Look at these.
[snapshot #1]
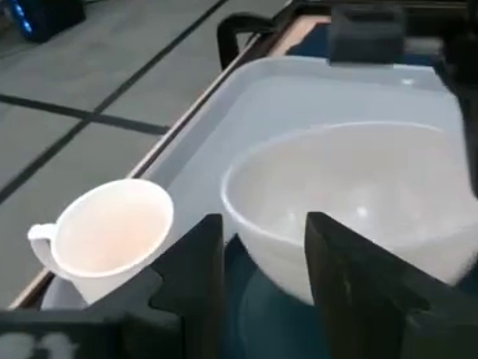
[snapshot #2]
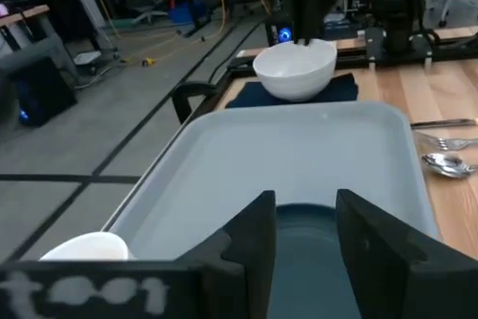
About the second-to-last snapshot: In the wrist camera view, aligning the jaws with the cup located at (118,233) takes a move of 3.7 in left and 4.1 in down.
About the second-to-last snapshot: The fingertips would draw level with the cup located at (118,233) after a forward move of 7.0 in.
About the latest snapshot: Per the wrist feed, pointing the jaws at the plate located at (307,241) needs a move down.
